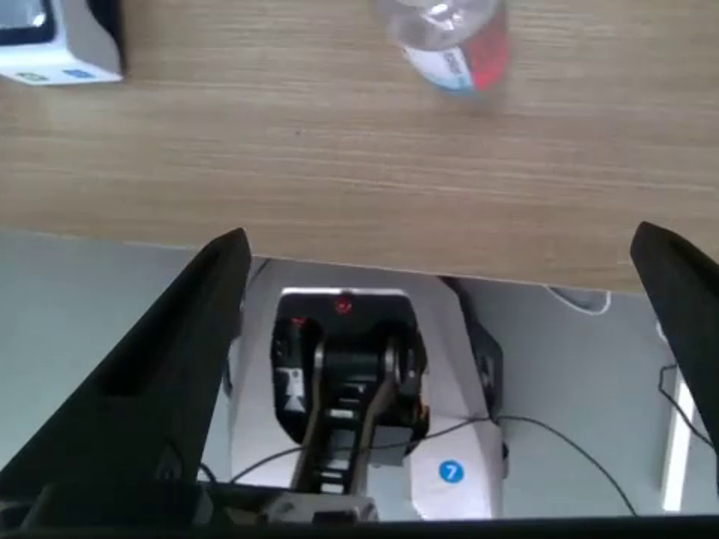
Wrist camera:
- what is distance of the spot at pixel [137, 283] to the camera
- about 1.362 m
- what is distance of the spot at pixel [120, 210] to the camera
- about 0.446 m
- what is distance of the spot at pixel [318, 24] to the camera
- about 0.367 m
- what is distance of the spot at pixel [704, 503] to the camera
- about 0.968 m
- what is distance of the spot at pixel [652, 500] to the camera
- about 1.003 m
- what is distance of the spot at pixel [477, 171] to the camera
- about 0.348 m
